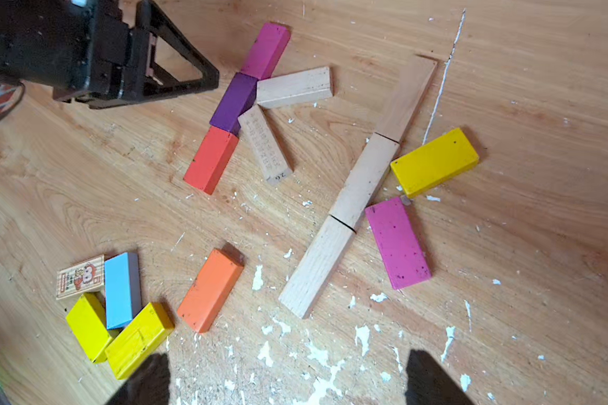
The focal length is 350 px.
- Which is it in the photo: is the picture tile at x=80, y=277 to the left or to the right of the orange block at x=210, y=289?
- Left
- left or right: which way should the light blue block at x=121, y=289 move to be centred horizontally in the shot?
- Right
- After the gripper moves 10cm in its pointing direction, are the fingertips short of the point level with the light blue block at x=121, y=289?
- Yes
